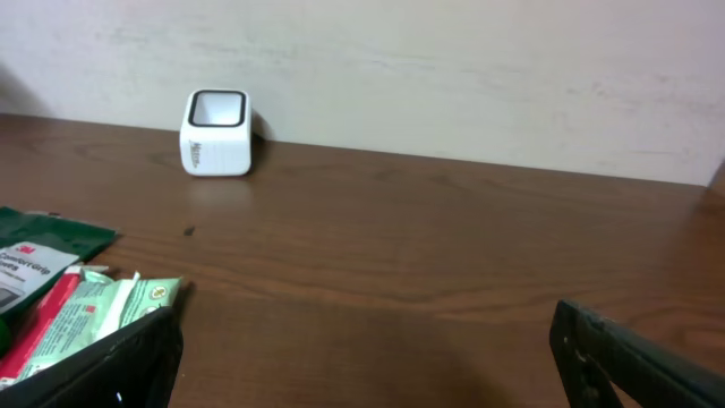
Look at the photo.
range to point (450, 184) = 53.6 centimeters
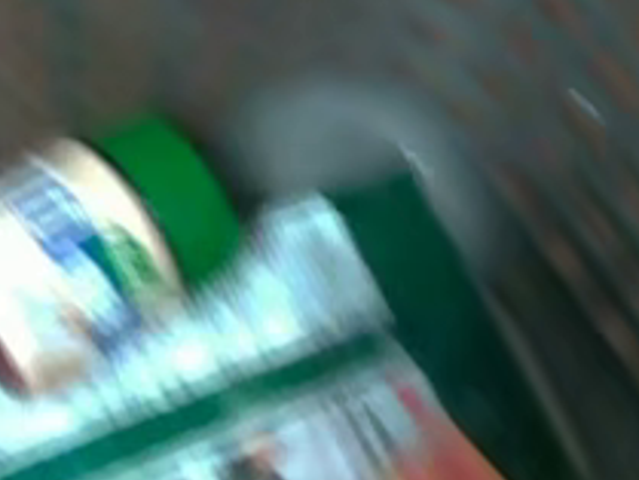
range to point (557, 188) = 36.6 centimeters
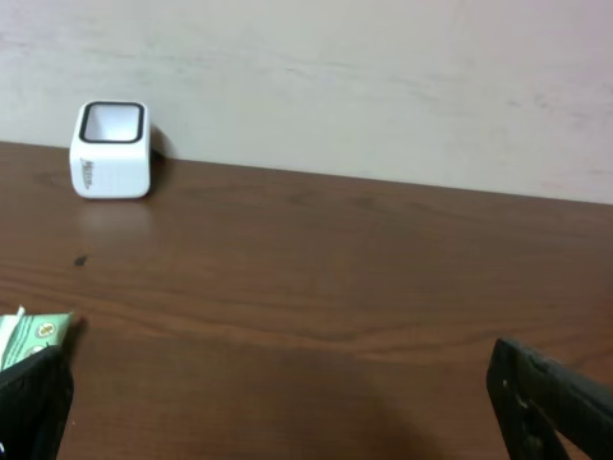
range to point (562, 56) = 54.5 centimeters
